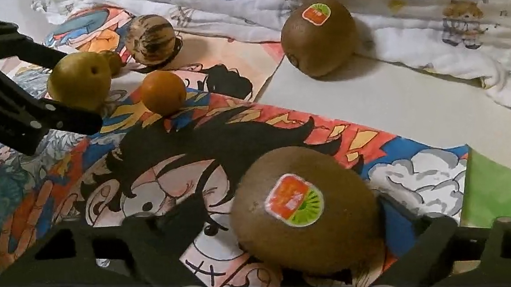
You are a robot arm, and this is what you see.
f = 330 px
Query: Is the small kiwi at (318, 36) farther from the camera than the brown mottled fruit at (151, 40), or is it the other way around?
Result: brown mottled fruit
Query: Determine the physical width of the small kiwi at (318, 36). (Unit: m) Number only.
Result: 0.060
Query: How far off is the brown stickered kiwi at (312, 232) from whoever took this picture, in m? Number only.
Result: 0.113
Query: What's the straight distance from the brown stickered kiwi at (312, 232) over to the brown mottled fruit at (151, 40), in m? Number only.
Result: 0.237
